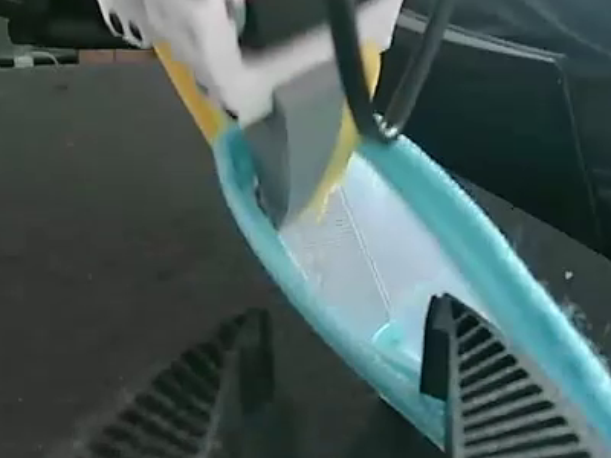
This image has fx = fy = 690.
**Who's closer to the camera, the spot at (170, 422) or the spot at (538, 67)?
Options: the spot at (170, 422) | the spot at (538, 67)**
the spot at (170, 422)

**What's the camera's distance to the spot at (590, 9)?
Options: 38 cm | 70 cm**
70 cm

**Q: distance between the spot at (538, 67) and the spot at (16, 400)?
Options: 83 cm | 21 cm | 53 cm | 33 cm**
53 cm

**Does the spot at (206, 171) or the spot at (16, 400) sit farther from the camera?
Options: the spot at (206, 171) | the spot at (16, 400)**
the spot at (206, 171)

**At what distance from the camera does the spot at (104, 303) appear?
Options: 57 cm | 34 cm**
34 cm

**Distance of the spot at (87, 158) from camera < 70 cm?
Options: No | Yes**
Yes

**what's the real distance the spot at (206, 171) to the spot at (590, 9)
Options: 46 cm | 21 cm**
46 cm

